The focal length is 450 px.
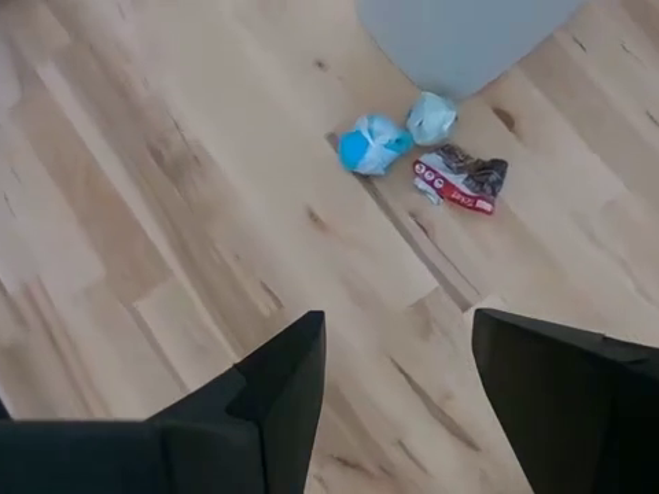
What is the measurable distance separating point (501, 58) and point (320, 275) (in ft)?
0.784

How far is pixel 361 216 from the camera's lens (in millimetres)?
384

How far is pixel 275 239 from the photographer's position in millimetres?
391

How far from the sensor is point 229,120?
411 millimetres

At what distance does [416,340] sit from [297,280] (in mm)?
113

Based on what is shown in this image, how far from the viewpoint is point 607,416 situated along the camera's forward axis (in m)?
0.058

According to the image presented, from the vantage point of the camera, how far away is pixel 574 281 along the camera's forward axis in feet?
1.164

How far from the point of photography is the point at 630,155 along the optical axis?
0.362 metres

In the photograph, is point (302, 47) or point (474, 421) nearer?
point (474, 421)

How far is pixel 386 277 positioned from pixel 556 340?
0.299 metres

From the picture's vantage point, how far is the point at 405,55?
38.1 cm

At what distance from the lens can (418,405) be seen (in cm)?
35.7

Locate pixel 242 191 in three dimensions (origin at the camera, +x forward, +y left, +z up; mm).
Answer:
(400, 77, 49)

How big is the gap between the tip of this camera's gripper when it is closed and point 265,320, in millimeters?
286

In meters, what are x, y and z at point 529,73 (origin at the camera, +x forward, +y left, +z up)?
(0.383, -0.177, 0.154)

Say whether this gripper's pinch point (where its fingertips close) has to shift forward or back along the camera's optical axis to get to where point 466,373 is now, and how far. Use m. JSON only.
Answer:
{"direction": "forward", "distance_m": 0.248}

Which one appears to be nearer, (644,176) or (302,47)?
(644,176)

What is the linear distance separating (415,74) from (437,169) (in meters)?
0.089

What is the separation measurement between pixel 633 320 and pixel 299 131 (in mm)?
324

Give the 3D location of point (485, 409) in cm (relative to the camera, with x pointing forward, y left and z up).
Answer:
(35.1, -12.6, -13.1)

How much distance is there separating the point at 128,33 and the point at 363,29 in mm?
225

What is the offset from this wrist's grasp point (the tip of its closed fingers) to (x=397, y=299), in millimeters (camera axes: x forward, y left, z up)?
(263, -40, -25)

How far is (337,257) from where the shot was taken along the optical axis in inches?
15.04

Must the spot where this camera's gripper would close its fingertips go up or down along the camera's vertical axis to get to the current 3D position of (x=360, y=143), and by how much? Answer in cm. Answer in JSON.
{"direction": "up", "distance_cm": 10.4}

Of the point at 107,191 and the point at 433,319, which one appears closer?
the point at 433,319
